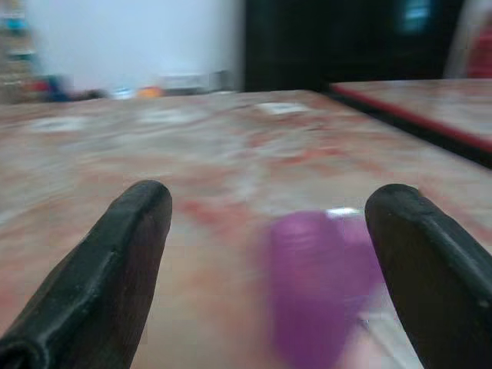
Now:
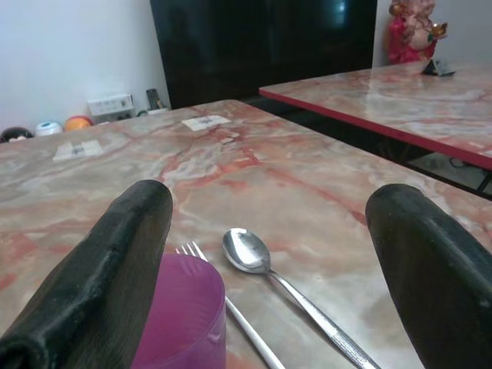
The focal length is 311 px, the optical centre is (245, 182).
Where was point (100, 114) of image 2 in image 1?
[171, 88]
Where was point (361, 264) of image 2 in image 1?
hidden
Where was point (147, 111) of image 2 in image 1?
[218, 91]
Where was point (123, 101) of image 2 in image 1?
[193, 79]
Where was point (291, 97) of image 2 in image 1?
[367, 96]
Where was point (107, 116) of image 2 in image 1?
[177, 90]
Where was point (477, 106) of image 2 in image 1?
out of view
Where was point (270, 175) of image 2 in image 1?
[360, 166]
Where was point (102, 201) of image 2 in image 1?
[194, 164]
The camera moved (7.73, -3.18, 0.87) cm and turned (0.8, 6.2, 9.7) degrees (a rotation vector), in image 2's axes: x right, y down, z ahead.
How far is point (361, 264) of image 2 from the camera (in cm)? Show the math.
In image 1: hidden, so can't triangulate
Depth by eye ≈ 28.9 cm
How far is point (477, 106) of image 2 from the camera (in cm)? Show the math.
In image 1: out of view, so can't triangulate
Depth by eye ≈ 65.7 cm
